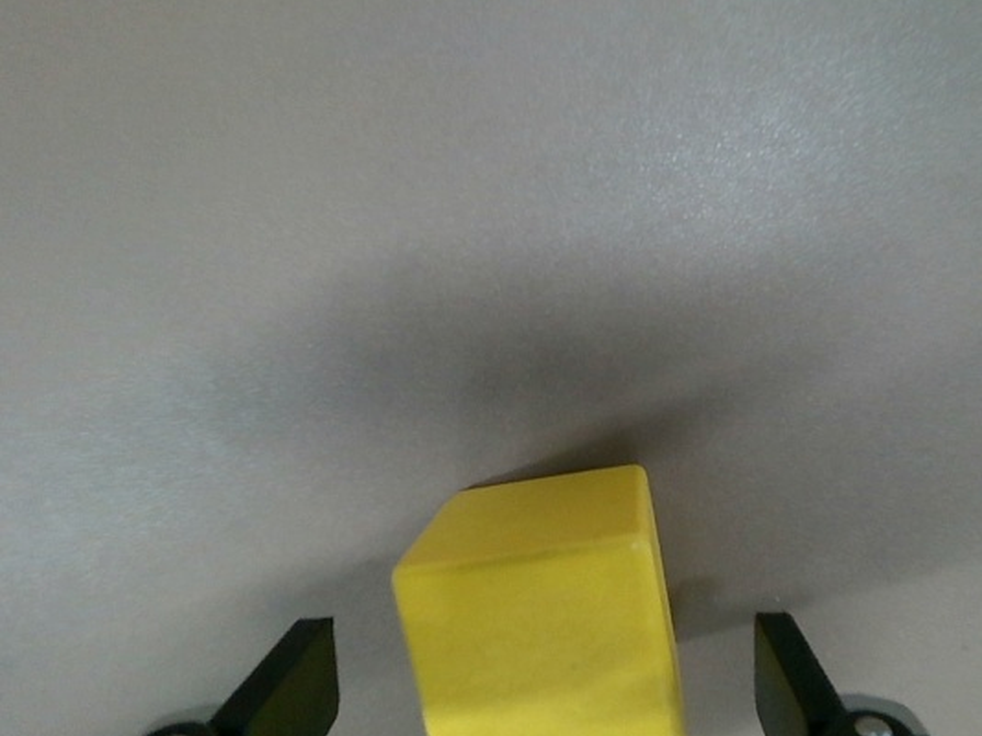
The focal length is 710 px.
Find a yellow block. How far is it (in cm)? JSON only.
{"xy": [528, 587], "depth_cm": 13.6}
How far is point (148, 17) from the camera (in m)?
0.16
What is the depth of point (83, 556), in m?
0.18
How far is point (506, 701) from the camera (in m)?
0.14
